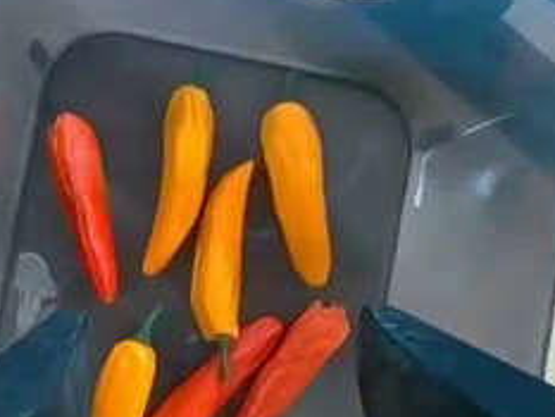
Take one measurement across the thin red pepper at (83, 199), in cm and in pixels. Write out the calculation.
Real size ~ 6.0 cm
Endpoints: (66, 112), (104, 304)
Size in the image = sqrt((104 - 66)**2 + (304 - 112)**2) = 196 px
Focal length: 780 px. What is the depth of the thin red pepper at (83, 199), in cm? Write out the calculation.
Depth = focal length * real size / size in the image = 780 * 6.0 / 196 = 23.9 cm
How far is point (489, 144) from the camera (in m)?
0.253
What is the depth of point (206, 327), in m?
0.232
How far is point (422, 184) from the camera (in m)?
0.251
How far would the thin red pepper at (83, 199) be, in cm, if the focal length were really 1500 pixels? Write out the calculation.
Depth = focal length * real size / size in the image = 1500 * 6.0 / 196 = 45.9 cm
